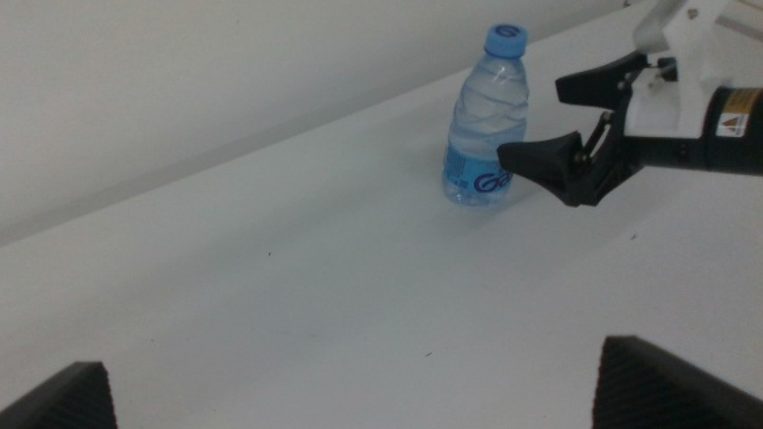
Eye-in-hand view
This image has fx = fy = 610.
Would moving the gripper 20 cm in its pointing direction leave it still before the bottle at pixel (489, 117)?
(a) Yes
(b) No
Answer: a
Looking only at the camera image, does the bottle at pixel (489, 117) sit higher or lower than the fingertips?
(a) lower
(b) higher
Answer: b
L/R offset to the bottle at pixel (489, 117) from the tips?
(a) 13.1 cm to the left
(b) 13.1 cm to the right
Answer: b
